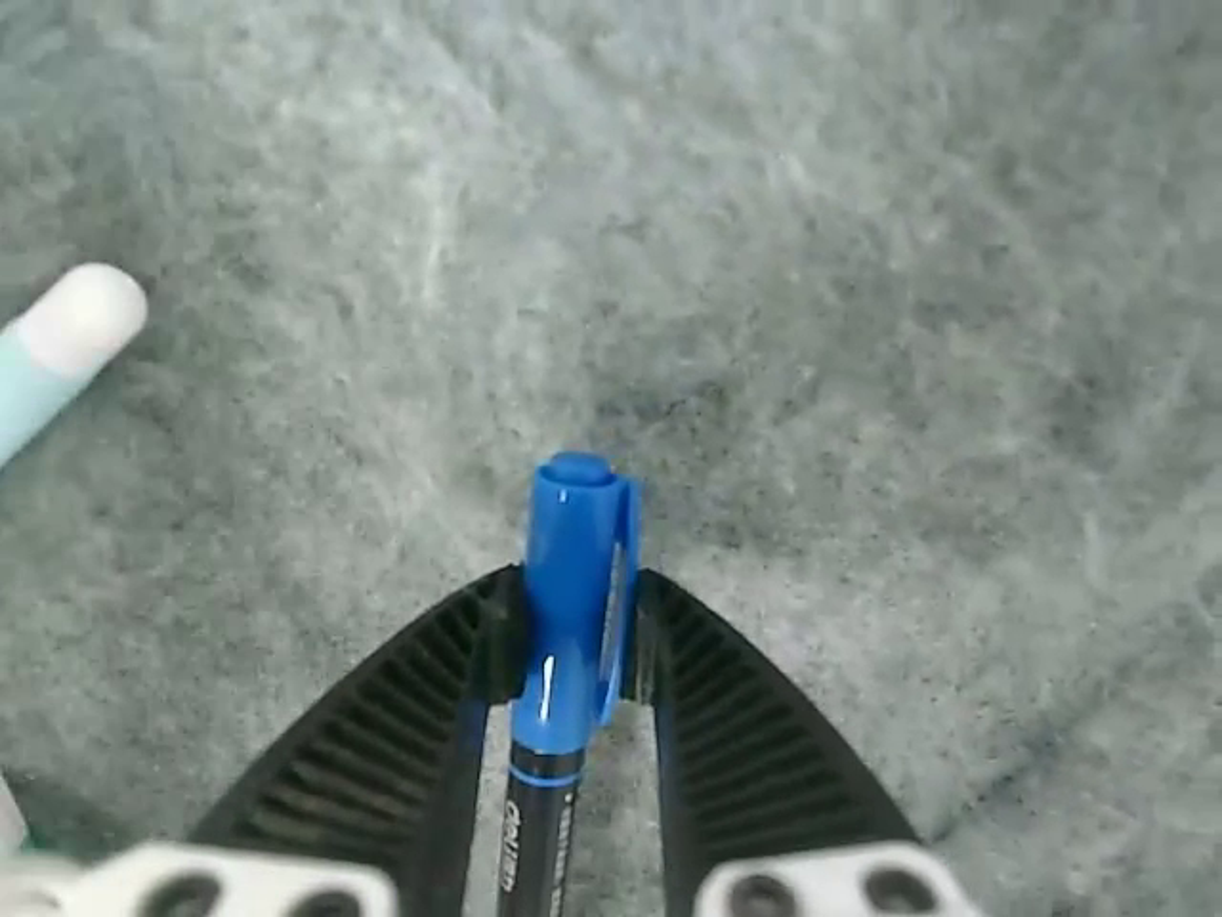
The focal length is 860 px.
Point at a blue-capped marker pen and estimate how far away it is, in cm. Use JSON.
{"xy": [583, 507], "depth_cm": 11.4}
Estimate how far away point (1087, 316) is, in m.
0.124
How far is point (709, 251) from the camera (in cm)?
12.3
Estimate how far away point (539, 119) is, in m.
0.119
